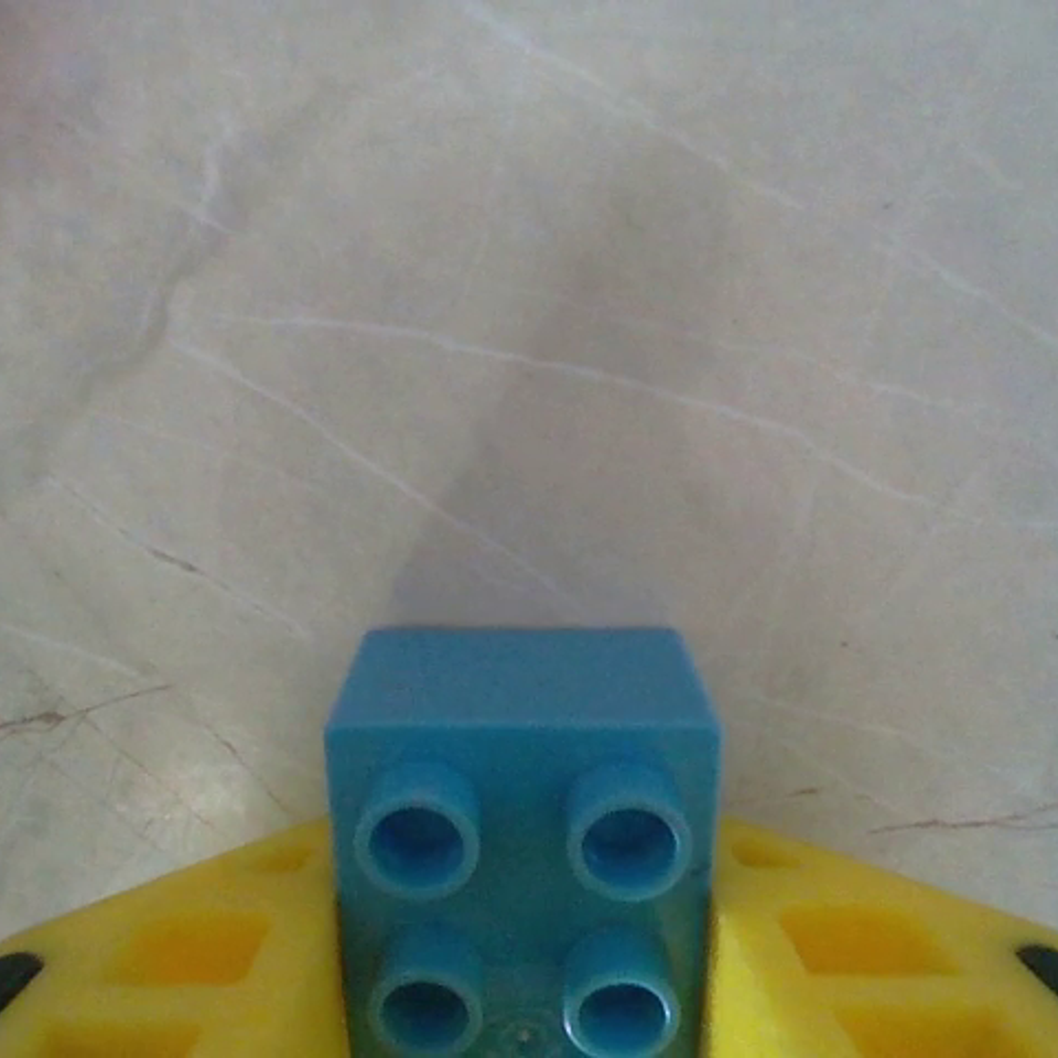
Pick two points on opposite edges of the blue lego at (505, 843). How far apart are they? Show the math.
Actual size: about 3.1 cm
Edge pixels: (333, 843), (713, 843)
Apparent size = 713 - 333 = 380 px
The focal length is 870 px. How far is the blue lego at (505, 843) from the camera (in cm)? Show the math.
Distance from the camera = focal length * actual size / apparent size = 870 * 3.1 / 380 = 7.1 cm
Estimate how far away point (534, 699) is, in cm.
7.2
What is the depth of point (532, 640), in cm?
8.4
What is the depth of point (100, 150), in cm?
7.5
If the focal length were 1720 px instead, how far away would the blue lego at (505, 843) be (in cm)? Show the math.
Distance from the camera = focal length * actual size / apparent size = 1720 * 3.1 / 380 = 14.0 cm
